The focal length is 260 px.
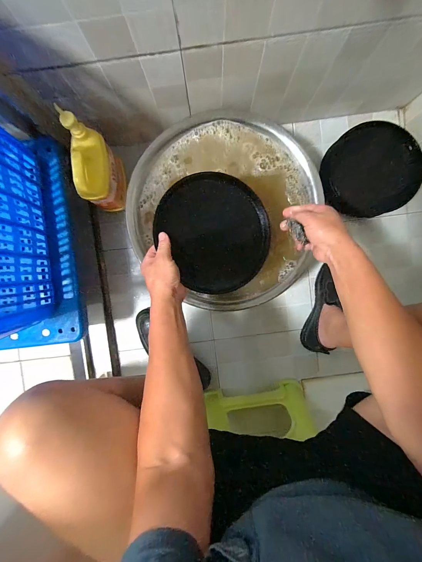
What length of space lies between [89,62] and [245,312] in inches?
26.01

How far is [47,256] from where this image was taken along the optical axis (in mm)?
558

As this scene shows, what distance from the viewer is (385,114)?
74.9 cm

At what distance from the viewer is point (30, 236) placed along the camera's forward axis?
19.38 inches

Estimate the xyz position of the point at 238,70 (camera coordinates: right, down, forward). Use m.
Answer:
(0.055, -0.419, 0.512)

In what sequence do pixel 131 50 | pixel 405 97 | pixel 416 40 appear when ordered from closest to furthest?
pixel 131 50
pixel 416 40
pixel 405 97

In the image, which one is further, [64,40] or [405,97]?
[405,97]

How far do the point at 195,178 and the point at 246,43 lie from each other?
0.818 ft

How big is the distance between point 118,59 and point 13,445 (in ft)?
1.998

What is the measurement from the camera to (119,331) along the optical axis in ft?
2.566

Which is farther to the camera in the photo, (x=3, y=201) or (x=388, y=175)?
(x=388, y=175)

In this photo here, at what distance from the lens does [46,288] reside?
572 millimetres

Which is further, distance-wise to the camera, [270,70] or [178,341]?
[270,70]

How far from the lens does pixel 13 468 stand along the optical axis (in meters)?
0.290

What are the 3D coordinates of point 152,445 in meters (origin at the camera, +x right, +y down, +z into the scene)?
(-0.073, 0.205, 0.322)

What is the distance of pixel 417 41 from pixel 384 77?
90 mm

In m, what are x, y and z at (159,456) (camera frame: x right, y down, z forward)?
(-0.062, 0.212, 0.311)

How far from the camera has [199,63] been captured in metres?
0.486

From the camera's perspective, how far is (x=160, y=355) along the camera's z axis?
1.276 feet

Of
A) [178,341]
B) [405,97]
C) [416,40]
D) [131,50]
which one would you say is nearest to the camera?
[178,341]

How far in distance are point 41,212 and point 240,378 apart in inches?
25.87

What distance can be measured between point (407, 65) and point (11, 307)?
93.8 cm

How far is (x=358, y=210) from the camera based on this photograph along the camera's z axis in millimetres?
726
